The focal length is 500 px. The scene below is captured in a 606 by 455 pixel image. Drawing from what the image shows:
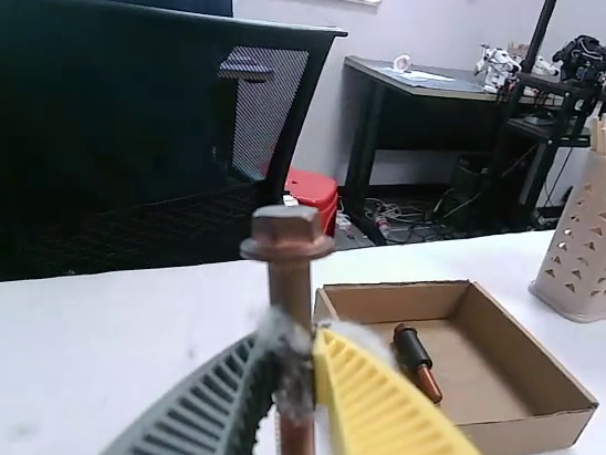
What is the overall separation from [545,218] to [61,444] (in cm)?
248.7

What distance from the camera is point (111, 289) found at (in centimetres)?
45.6

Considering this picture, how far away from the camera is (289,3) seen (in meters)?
2.128

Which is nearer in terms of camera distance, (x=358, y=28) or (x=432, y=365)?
(x=432, y=365)

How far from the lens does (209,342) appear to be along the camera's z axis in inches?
15.93

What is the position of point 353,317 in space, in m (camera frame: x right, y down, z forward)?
(0.044, 0.079, 0.436)

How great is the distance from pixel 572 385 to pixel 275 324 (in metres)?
0.315

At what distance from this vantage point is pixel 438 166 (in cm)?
260.1

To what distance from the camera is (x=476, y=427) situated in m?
0.298

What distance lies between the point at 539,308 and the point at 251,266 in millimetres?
306

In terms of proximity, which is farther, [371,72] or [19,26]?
[371,72]

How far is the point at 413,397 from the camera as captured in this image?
97 mm

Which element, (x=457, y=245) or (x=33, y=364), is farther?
(x=457, y=245)

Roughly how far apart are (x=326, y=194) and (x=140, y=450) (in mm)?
1609

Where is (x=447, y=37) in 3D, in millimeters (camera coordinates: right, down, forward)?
(683, -899, 2393)

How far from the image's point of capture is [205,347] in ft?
1.312

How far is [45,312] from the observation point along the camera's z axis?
0.416 metres

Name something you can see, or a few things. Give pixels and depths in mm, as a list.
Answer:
- bolt (285, 270): 109 mm
